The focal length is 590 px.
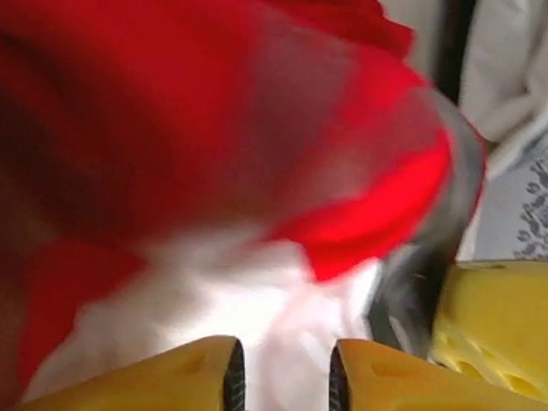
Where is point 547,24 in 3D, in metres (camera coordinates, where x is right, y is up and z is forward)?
(0.158, 0.104, 0.330)

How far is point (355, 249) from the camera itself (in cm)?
10.8

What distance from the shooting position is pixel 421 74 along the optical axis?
340 millimetres

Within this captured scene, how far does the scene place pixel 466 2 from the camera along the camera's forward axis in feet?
1.155

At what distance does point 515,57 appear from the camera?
0.336m

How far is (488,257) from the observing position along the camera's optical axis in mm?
725

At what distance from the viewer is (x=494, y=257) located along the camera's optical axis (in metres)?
0.722

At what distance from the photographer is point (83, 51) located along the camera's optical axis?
0.066 m

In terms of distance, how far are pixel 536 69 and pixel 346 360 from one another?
0.995 ft

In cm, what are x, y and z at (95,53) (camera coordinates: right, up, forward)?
(-2.0, 1.7, 6.6)

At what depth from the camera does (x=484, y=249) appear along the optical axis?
727 millimetres

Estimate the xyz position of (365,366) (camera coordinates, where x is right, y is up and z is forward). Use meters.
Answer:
(0.012, -0.022, 0.082)

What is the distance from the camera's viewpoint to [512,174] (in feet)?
2.281
